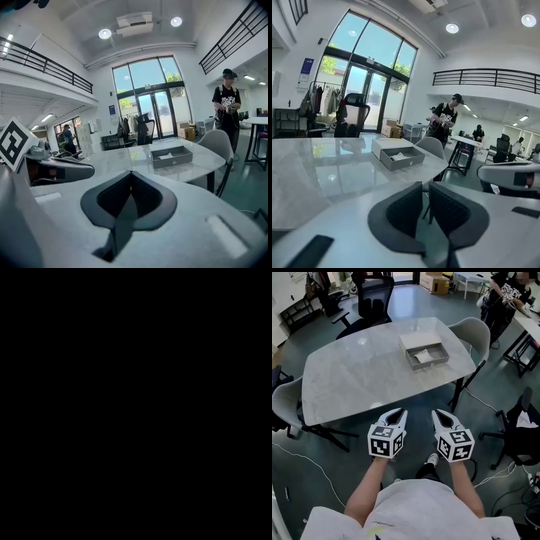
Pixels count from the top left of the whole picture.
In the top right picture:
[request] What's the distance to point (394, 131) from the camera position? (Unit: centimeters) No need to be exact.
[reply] 352 centimeters.
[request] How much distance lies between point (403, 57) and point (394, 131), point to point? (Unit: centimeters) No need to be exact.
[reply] 338 centimeters.
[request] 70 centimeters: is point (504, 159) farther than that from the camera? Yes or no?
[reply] Yes.
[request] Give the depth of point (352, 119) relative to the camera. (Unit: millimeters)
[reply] 1192 millimeters.
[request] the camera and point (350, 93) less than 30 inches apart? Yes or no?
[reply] No.
